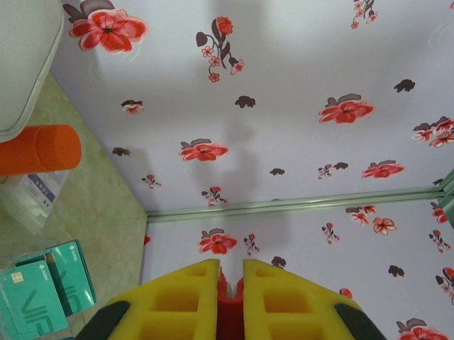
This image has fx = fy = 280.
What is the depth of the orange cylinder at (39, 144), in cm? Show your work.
Actual span ≈ 5.1 cm
Opposite edges: (37, 125), (42, 172)
Apparent span = √((42 - 37)² + (172 - 125)²) = 47 px
Distance from the camera = focal length · actual span / apparent span = 280 · 5.1 / 47 = 30.4 cm
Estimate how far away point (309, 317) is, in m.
0.058
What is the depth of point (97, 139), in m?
0.627
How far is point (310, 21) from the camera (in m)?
0.453
